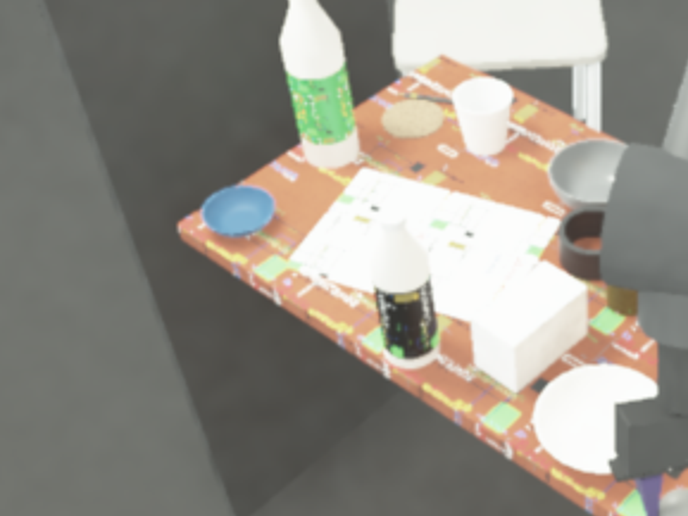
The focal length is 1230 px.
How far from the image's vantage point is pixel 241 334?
6.929ft

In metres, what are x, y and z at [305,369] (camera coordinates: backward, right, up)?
(-2.277, -0.067, -0.203)

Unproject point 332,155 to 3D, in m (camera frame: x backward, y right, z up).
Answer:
(-1.755, -0.014, 0.141)

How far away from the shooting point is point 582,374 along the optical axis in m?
1.392

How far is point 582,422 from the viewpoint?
1374 millimetres

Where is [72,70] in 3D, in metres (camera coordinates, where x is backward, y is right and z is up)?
(-1.665, -0.332, 0.234)

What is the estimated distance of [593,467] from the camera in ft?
4.316

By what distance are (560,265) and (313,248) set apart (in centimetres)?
32.6

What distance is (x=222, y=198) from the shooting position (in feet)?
5.647

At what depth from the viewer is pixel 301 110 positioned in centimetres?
171.8

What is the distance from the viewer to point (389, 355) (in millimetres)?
1482

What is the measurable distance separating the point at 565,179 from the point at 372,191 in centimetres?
26.5

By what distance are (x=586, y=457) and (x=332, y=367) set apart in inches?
40.70

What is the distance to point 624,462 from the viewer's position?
2.753 feet

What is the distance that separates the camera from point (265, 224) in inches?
65.74
